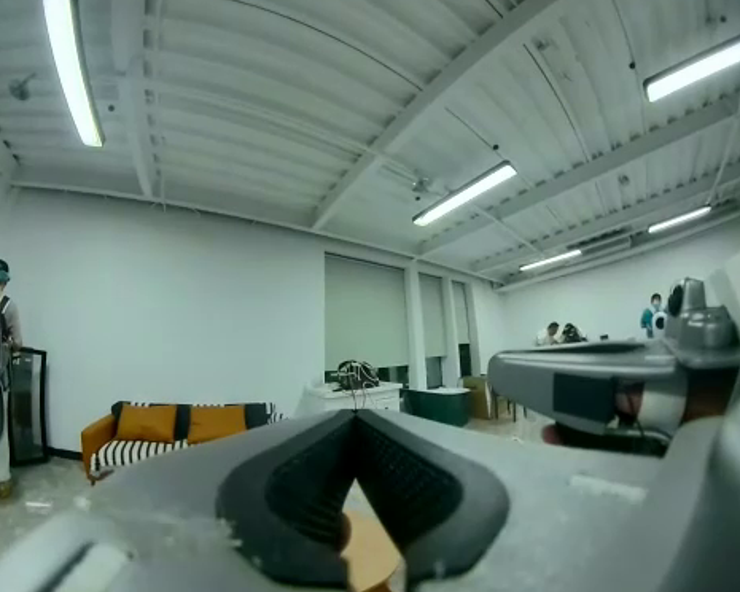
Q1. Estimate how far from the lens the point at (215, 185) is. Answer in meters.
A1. Maybe 2.01 m.

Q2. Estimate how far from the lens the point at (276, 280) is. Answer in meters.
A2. Maybe 2.51 m.

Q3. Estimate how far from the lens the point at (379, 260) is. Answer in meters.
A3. Maybe 3.50 m.

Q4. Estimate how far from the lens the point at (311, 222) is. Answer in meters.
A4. Maybe 2.74 m.

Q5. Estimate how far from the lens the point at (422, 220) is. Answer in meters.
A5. Maybe 2.45 m.

